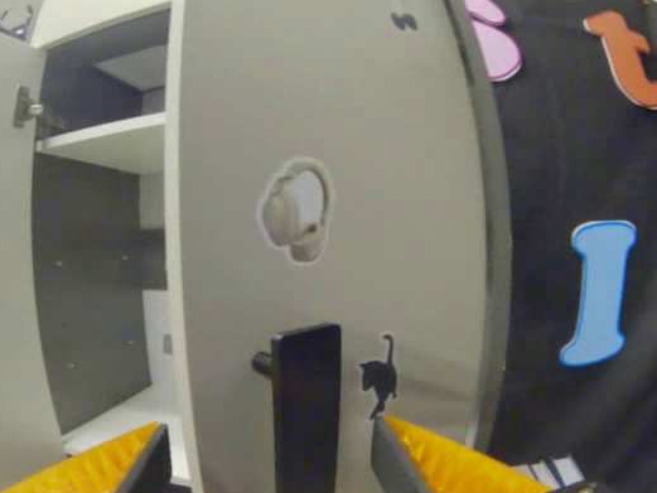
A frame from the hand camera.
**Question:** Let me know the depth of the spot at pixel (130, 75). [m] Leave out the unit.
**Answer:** 0.550

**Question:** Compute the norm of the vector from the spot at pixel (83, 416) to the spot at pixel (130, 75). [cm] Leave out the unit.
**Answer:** 63.1

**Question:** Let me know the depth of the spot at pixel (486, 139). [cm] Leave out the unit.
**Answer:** 31.4

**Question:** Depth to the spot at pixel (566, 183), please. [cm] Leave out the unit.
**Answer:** 63.6

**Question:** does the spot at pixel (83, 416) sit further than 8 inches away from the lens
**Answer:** Yes.

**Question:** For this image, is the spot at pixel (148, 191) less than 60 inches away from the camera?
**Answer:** Yes.

